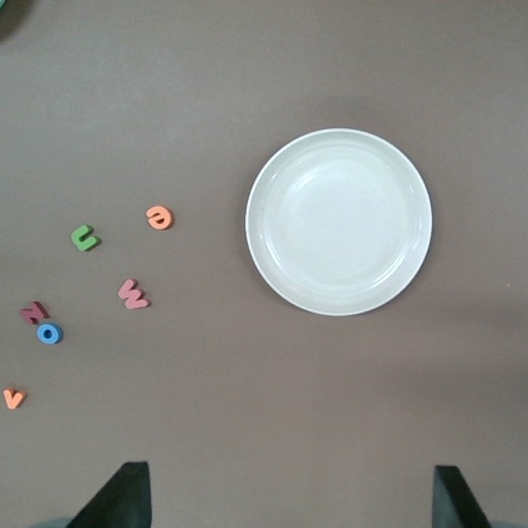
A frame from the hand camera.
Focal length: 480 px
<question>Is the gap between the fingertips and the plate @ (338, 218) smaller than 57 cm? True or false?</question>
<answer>True</answer>
